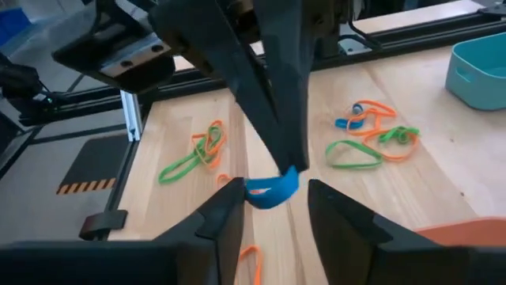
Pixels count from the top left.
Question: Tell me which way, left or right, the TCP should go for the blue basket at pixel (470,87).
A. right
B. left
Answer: A.

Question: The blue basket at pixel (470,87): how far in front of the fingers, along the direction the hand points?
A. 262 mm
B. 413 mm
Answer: A.

